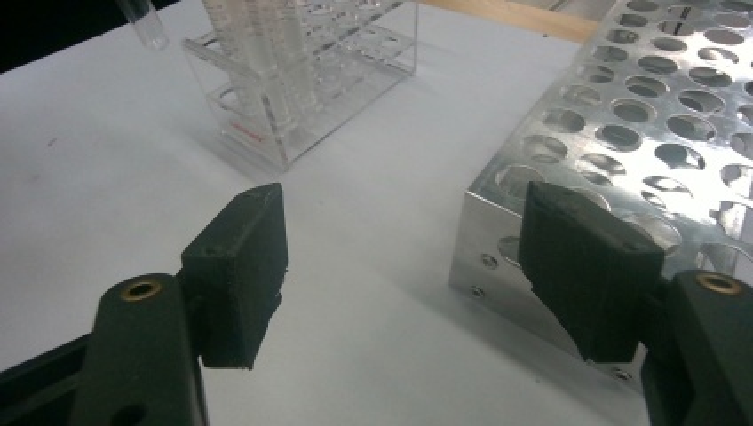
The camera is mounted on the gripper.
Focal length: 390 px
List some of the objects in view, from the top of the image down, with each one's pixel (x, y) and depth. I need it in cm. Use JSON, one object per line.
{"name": "clear test tube", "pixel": [226, 23], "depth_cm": 21.4}
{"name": "clear test tube", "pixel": [301, 75], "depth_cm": 24.4}
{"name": "clear acrylic tube rack", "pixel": [277, 77], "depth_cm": 22.9}
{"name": "metal test tube rack", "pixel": [650, 119], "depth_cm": 17.3}

